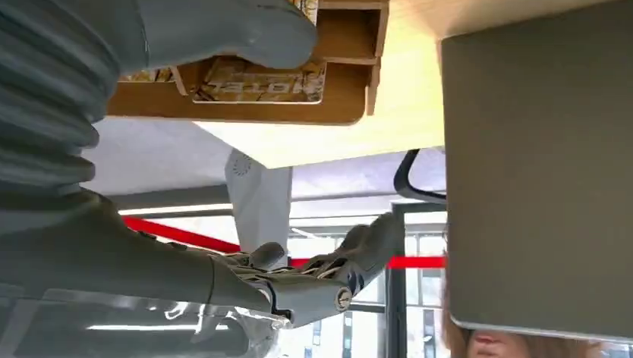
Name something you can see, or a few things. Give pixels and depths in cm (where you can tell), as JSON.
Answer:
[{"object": "card", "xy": [259, 81], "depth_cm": 14.6}, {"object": "grey ribbed cover", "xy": [39, 102]}, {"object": "brass-coloured screw", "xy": [344, 299]}]

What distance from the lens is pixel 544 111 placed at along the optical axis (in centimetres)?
20.3

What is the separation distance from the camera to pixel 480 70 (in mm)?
252

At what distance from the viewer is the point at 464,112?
0.23 metres

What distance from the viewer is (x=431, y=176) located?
302.4 cm

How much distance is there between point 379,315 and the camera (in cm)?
346.4

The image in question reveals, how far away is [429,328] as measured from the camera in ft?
10.51

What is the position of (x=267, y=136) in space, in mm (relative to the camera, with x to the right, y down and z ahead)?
(-78, -68, 525)

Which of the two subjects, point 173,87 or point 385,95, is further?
point 385,95

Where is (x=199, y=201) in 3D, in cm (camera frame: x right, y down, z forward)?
(-130.5, 25.2, 366.9)

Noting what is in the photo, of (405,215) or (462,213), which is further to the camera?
(405,215)

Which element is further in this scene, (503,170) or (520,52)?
(520,52)

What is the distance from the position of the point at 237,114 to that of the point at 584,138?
0.19 meters

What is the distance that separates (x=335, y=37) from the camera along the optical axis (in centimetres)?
16.3

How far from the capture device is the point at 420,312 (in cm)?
327.8

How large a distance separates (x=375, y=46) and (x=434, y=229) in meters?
3.68

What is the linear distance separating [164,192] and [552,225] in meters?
4.24

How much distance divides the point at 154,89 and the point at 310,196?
362.7cm
